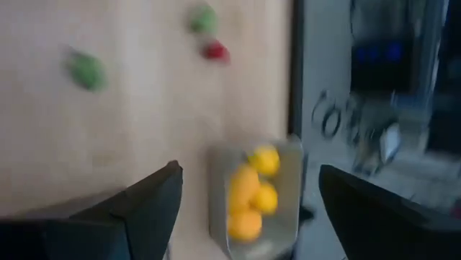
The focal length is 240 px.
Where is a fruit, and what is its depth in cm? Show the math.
Pixel: (243, 220)
Edge pixels: (244, 210), (244, 241)
Apparent size = 241 − 210 = 31 px
Actual size ≈ 5.0 cm
Distance = focal length × actual size / apparent size = 240 × 5.0 / 31 = 38.7 cm
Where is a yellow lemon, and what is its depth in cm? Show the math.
Pixel: (264, 159)
Edge pixels: (257, 170), (276, 150)
Apparent size = √((276 − 257)² + (170 − 150)²) = 28 px
Actual size ≈ 4.5 cm
Distance = focal length × actual size / apparent size = 240 × 4.5 / 28 = 38.6 cm
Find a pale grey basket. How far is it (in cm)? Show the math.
Pixel: (274, 243)
Edge pixels: (209, 199), (299, 199)
Apparent size = 299 − 209 = 90 px
Actual size ≈ 15.5 cm
Distance = focal length × actual size / apparent size = 240 × 15.5 / 90 = 41.3 cm
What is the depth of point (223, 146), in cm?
35.5
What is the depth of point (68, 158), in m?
0.26
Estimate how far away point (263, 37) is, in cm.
40.2
